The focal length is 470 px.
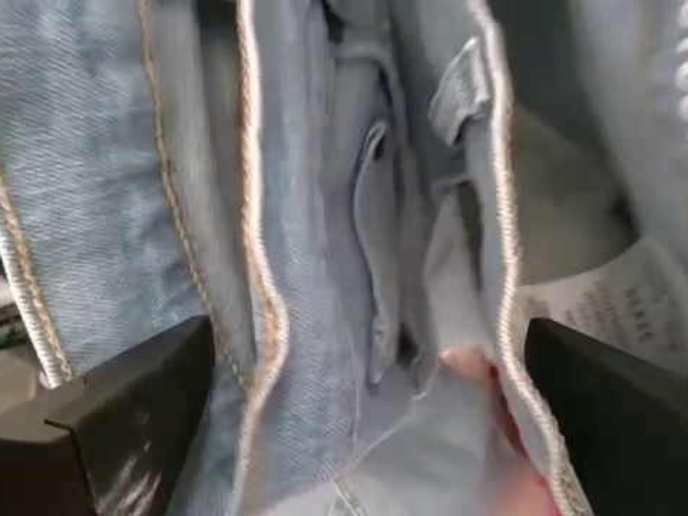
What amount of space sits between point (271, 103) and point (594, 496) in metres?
0.10

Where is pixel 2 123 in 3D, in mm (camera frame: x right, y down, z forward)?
(-60, -24, 79)

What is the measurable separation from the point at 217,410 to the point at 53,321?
0.123 ft

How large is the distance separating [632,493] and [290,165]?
0.276 feet

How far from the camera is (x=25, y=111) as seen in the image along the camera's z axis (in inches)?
3.16

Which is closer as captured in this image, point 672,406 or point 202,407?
point 672,406

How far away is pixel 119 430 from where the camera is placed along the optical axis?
0.214 feet

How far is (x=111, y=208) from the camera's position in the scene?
0.09 metres

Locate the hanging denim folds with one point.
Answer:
[338,228]

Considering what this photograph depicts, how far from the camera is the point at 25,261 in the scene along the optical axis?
0.08 metres

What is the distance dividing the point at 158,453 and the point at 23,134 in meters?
0.06

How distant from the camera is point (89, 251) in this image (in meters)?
0.09

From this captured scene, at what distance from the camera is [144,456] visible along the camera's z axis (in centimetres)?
7.2

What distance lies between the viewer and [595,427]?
3.27 inches

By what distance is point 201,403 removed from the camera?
95 millimetres

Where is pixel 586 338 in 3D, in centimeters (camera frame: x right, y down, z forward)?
(4.8, 1.6, 9.3)

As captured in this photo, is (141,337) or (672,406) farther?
(141,337)
